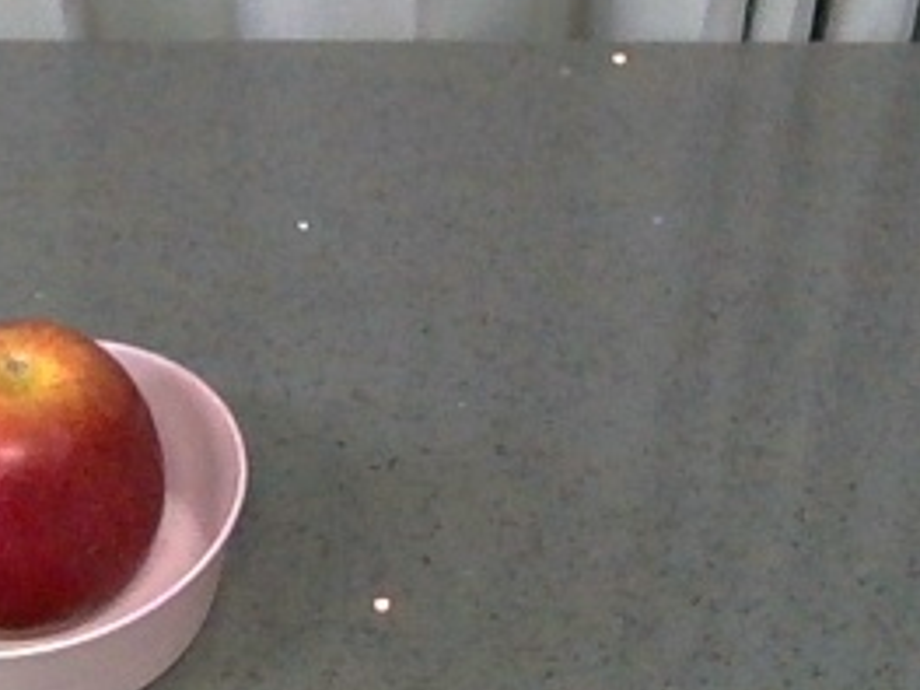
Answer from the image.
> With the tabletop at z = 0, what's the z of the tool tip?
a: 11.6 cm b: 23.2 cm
b: 23.2 cm
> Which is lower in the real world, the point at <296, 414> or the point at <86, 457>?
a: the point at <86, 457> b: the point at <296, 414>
b: the point at <296, 414>
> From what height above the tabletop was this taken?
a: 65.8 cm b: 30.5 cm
b: 30.5 cm
